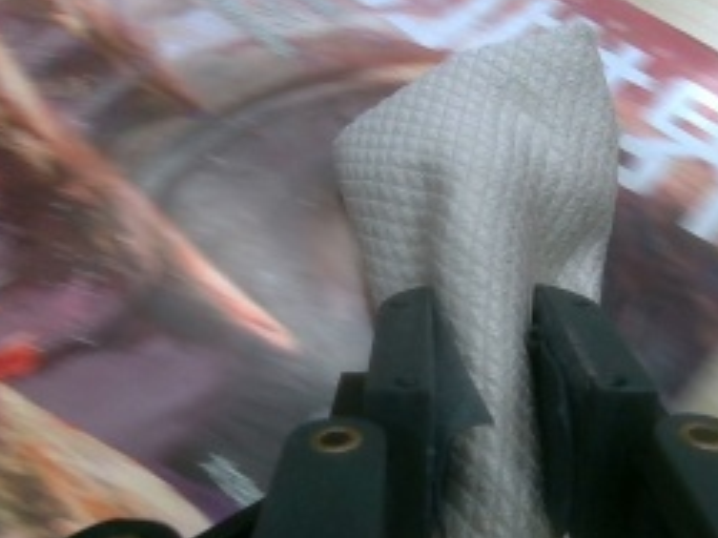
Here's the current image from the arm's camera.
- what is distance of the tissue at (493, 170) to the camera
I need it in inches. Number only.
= 3.6
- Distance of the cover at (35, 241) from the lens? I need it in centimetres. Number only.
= 12.8
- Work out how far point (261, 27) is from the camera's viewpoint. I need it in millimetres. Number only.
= 158
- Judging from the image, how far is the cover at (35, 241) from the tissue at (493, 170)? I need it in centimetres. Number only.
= 9.1
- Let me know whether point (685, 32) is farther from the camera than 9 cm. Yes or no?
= yes
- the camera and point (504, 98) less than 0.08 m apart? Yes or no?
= no
